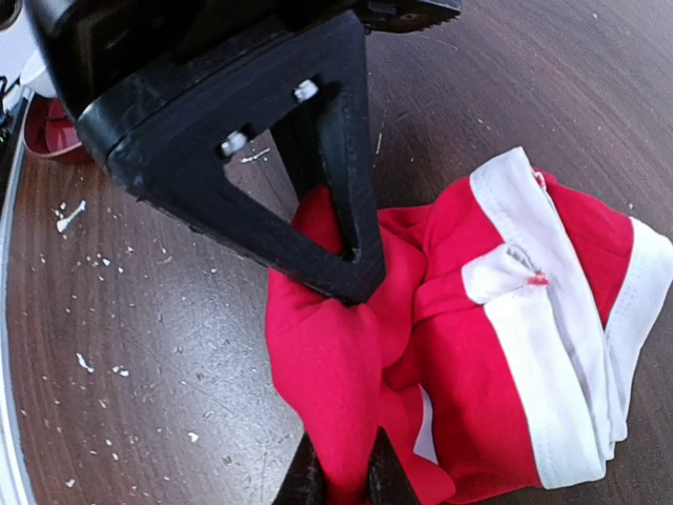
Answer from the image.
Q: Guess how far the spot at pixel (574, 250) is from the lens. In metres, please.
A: 0.106 metres.
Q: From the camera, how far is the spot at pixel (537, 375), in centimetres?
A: 9.3 centimetres.
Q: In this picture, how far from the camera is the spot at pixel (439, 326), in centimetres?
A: 11.4 centimetres.
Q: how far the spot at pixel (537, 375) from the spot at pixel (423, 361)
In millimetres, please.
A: 39 millimetres.
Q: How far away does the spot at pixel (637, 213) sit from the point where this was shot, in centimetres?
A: 12.2 centimetres.
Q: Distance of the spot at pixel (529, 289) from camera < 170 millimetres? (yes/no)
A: Yes.
